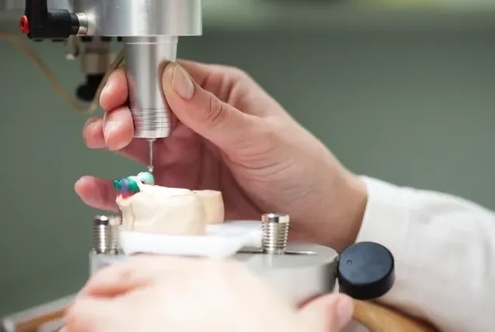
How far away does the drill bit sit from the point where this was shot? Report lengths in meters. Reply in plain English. Roughly 0.573m.
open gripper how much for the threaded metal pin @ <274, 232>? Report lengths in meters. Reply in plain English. Roughly 0.012m.
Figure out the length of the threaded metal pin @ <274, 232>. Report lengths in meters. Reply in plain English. About 0.019m.
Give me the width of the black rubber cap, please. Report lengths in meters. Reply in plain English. I'd put it at 0.028m.
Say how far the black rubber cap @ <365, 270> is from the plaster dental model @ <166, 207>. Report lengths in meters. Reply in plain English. 0.097m or so.
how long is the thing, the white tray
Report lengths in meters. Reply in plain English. I make the white tray about 0.062m.
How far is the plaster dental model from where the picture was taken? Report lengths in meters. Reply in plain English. Somewhere near 0.485m.
